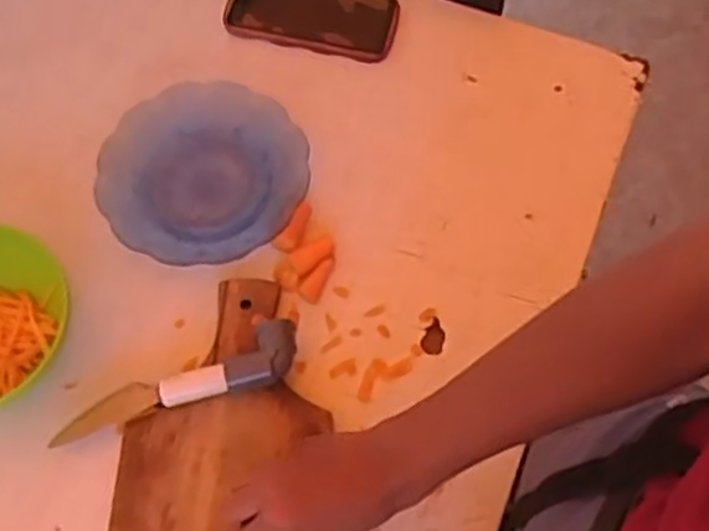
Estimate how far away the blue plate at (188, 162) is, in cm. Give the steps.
Edge pixels: (95, 175), (310, 175)
Physical span ≈ 19.3 cm
Span in the image = 310 - 95 = 215 px
Focal length ≈ 820 px
Depth = focal length × physical span / span in the image = 820 × 19.3 / 215 = 73.6 cm
